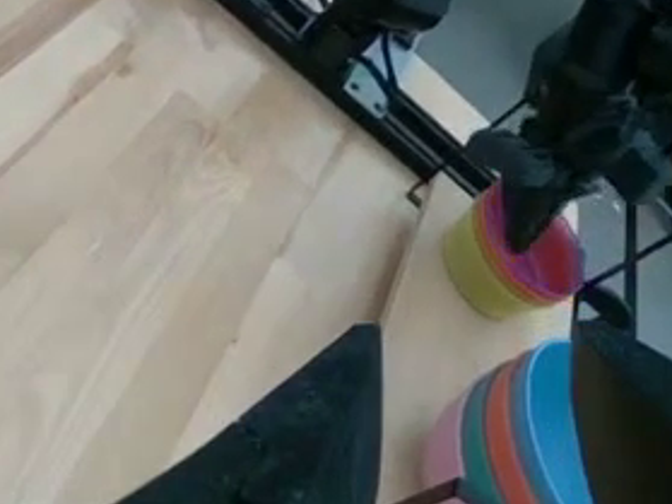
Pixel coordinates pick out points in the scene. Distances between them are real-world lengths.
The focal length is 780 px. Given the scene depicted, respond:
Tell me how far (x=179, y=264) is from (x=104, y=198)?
0.223 feet

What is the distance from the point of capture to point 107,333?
50.7cm

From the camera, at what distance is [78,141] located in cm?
56.3

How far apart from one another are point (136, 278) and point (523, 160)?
272 millimetres

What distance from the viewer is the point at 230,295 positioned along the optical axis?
0.581 m

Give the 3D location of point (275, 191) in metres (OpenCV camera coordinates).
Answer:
(-0.049, -0.051, 0.660)

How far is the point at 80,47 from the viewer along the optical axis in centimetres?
60.3

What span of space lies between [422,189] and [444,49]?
2076 millimetres

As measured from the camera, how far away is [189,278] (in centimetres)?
56.6

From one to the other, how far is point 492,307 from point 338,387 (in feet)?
1.946

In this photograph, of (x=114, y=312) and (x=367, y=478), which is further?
(x=114, y=312)

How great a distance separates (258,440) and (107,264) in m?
0.481

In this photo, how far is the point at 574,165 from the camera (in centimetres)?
54.6

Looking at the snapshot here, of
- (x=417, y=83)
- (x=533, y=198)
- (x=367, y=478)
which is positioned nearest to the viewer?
(x=367, y=478)

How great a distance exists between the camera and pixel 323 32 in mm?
736

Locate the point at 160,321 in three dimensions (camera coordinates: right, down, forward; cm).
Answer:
(-11.6, 4.6, 53.4)

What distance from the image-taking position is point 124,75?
61.8 cm

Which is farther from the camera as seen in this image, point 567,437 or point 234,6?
point 234,6

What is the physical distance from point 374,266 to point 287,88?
0.190 m

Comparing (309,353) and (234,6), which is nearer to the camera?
(309,353)

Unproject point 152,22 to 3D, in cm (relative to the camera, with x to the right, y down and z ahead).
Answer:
(-15.4, -19.4, 66.7)

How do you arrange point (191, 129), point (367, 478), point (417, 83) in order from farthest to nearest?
1. point (417, 83)
2. point (191, 129)
3. point (367, 478)

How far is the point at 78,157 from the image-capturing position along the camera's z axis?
556mm
